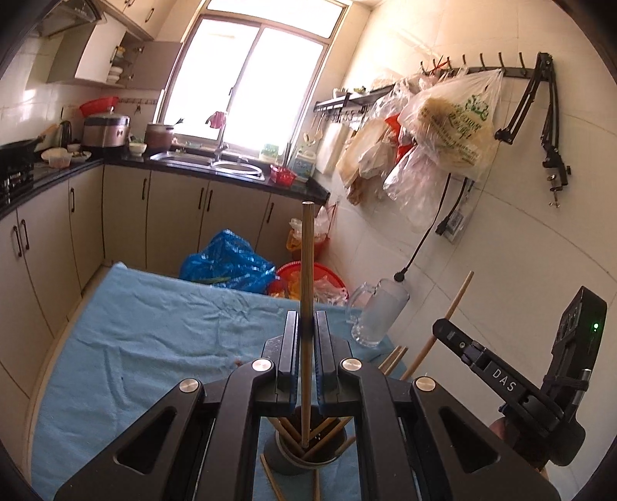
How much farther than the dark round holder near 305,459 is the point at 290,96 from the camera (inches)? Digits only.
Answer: 54.3
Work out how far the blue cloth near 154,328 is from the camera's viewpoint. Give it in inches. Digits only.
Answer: 14.0
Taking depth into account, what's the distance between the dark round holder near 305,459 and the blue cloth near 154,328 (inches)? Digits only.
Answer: 13.1
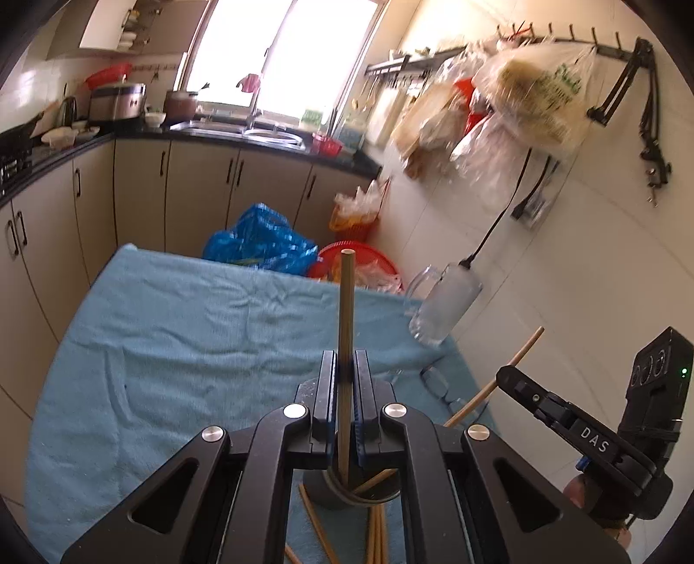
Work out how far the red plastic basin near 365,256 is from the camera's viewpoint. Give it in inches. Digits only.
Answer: 37.7
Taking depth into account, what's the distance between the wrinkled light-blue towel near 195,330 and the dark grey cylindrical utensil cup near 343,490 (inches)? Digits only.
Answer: 11.3
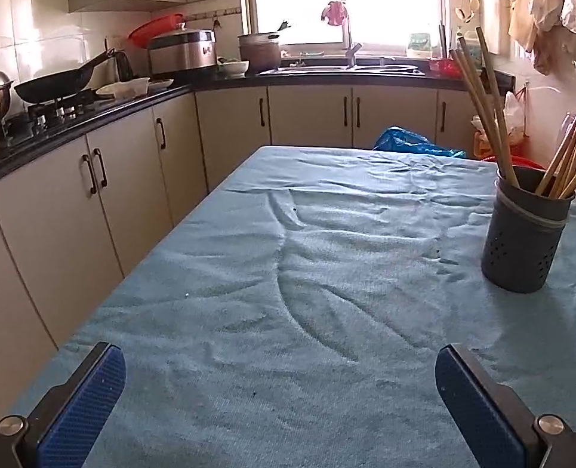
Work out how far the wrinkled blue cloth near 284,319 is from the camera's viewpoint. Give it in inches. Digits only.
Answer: 11.5
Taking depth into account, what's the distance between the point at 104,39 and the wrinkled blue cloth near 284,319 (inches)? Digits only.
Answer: 77.1
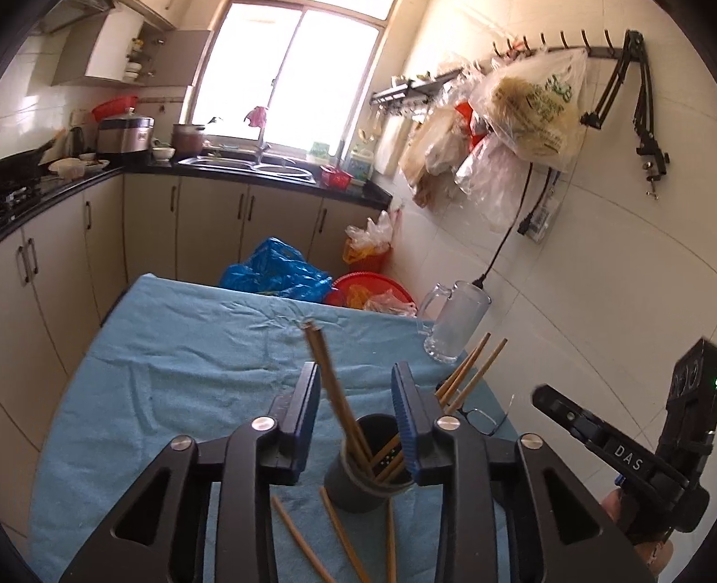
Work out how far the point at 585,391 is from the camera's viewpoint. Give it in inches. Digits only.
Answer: 15.4
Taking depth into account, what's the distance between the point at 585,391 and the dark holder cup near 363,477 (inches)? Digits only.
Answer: 19.1
